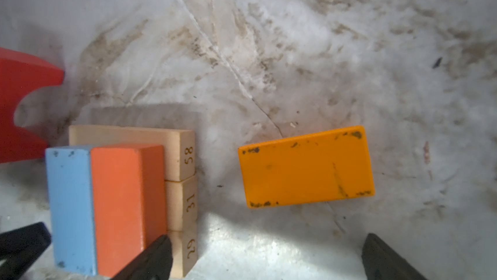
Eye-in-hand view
Give the 3D distance separating the light blue block seen at (67, 160) and the yellow-orange block seen at (313, 167). Measure in centimeters. Tell me briefly.
Answer: About 12.1 centimetres apart.
Could you estimate how far the dark orange block seen at (127, 166) is from the camera? Measure in centimeters. Answer in a sentence.
Answer: Its depth is about 9.0 centimetres.
Hey, how wide's the yellow-orange block seen at (313, 167)? Measure in centimeters. Answer in a sentence.
Answer: That'd be about 2.8 centimetres.
